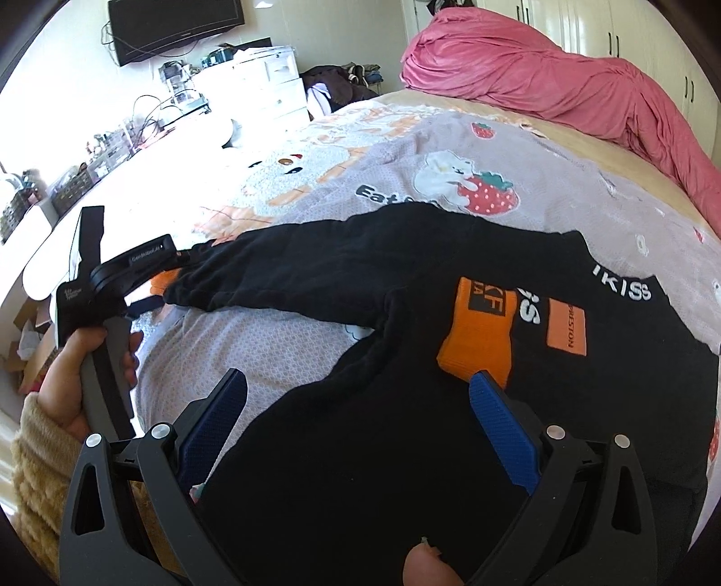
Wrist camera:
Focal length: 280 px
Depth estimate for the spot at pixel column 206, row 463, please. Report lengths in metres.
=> 0.067 meters.
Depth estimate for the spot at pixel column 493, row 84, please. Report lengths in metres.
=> 0.697 meters.
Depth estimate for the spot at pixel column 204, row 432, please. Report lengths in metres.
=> 0.070 meters.
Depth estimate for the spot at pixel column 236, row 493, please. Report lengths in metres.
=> 0.127 meters.
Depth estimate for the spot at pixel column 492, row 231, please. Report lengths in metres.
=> 0.254 meters.
